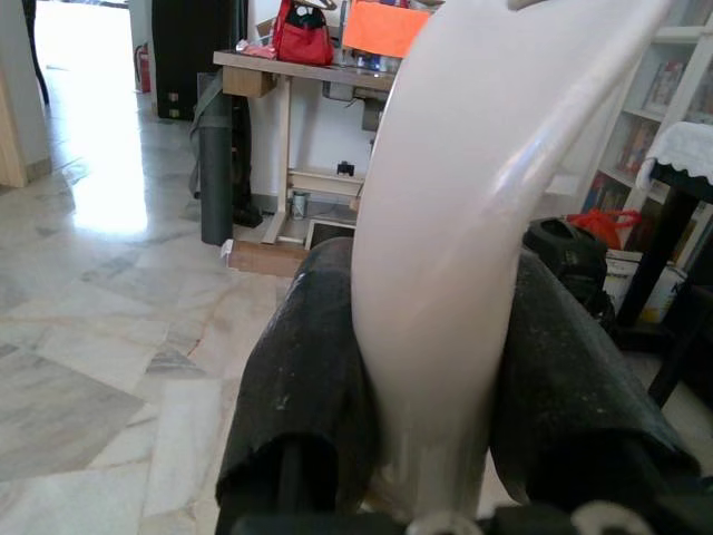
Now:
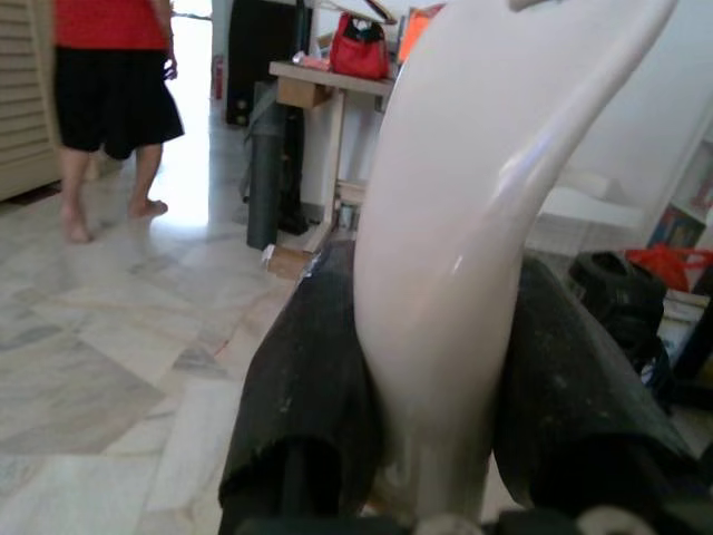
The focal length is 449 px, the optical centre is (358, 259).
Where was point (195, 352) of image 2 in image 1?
[167, 355]
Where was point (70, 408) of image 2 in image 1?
[43, 427]
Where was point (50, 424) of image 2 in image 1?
[23, 446]
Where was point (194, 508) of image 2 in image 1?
[194, 507]
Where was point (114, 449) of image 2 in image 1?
[99, 462]
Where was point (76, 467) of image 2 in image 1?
[61, 486]
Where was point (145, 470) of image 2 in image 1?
[136, 478]
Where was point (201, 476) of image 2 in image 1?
[195, 475]
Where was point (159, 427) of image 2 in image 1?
[144, 433]
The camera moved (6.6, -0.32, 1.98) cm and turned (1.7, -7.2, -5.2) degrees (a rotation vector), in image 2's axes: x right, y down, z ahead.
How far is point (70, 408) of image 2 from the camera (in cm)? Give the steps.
Match in image 1: (43, 427)
Lens distortion: small
Corrected for the turn = (43, 427) rotated by (-1.7, 7.2, 5.2) degrees = (105, 404)
Disparity in x = 105 - 70 = 35 px
Pixels from centre = 105 - 358 = -253 px
Depth = (focal length · move right - pixels from centre · move ahead) / disparity = (449 · 6.6 - (-253) · 1.98) / 35 = (2963.4 - (-500.94)) / 35 = 3464.34 / 35 = 99.0 cm
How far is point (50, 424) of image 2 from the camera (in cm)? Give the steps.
Match in image 1: (23, 446)
Lens distortion: small
Corrected for the turn = (23, 446) rotated by (-1.7, 7.2, 5.2) degrees = (86, 419)
Disparity in x = 86 - 50 = 36 px
Pixels from centre = 86 - 358 = -272 px
Depth = (focal length · move right - pixels from centre · move ahead) / disparity = (449 · 6.6 - (-272) · 1.98) / 36 = (2963.4 - (-538.56)) / 36 = 3501.96 / 36 = 97.3 cm
